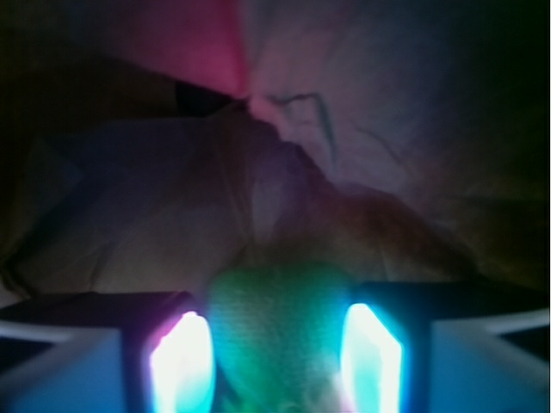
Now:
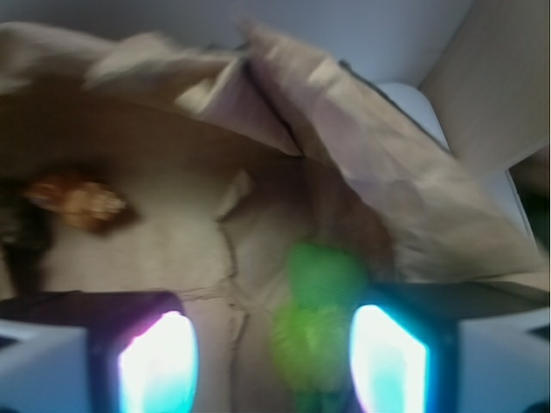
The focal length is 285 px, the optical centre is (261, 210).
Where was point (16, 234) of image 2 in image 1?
out of view
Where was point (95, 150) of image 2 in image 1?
out of view
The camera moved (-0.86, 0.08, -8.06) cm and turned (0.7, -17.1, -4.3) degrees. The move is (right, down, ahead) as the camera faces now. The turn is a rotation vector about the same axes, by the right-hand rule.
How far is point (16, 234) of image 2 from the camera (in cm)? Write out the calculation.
In image 1: out of view, so can't triangulate
Depth by eye ≈ 13.5 cm
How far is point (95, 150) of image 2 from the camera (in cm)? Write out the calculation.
In image 1: out of view, so can't triangulate
Depth by eye ≈ 16.1 cm
